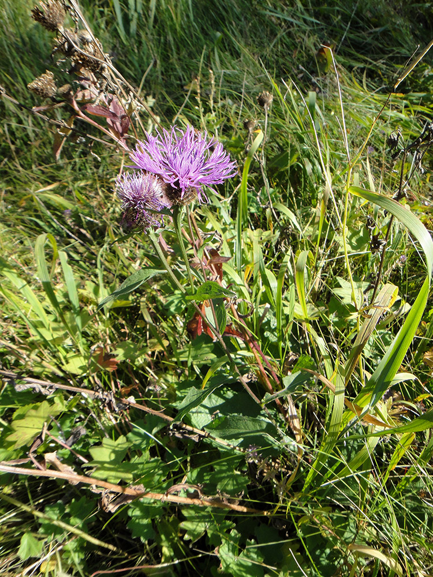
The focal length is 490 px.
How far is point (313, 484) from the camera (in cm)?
28.0
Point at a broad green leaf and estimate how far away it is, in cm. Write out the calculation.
Pixel: (131, 284)
Opposite edges: (96, 309), (163, 269)
Span in the image = sqrt((163 - 96)**2 + (309 - 269)**2) = 78 px
True span ~ 3.8 cm
Depth = focal length * true span / span in the image = 490 * 3.8 / 78 = 23.9 cm
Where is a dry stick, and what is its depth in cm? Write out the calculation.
Pixel: (388, 232)
Opposite edges: (372, 303), (407, 149)
Span in the image = sqrt((407 - 372)**2 + (303 - 149)**2) = 158 px
True span ~ 10.1 cm
Depth = focal length * true span / span in the image = 490 * 10.1 / 158 = 31.3 cm
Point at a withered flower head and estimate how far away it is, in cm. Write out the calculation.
Pixel: (141, 199)
Opposite edges: (135, 171), (147, 228)
Span in the image = sqrt((147 - 135)**2 + (228 - 171)**2) = 58 px
True span ~ 3.0 cm
Depth = focal length * true span / span in the image = 490 * 3.0 / 58 = 25.3 cm
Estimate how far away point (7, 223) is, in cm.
46.3
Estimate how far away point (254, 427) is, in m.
0.286
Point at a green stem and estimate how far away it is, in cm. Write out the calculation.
Pixel: (180, 242)
Opposite edges: (174, 207), (193, 292)
Span in the image = sqrt((193 - 174)**2 + (292 - 207)**2) = 87 px
True span ~ 4.4 cm
Depth = focal length * true span / span in the image = 490 * 4.4 / 87 = 24.8 cm
